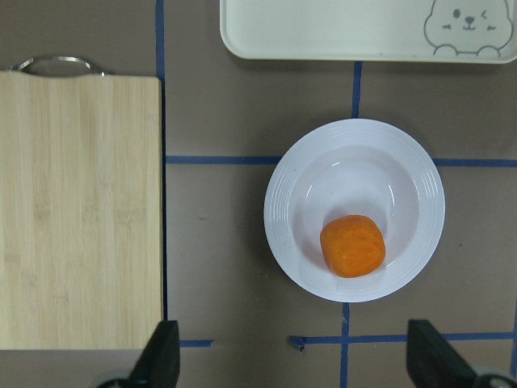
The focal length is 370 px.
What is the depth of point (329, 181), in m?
0.47
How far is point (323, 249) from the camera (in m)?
0.45
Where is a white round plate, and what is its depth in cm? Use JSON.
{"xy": [356, 166], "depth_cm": 46.6}
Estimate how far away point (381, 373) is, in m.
0.52
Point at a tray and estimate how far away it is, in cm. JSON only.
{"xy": [467, 31], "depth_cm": 46.4}
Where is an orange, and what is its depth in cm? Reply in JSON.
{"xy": [350, 238], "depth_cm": 42.2}
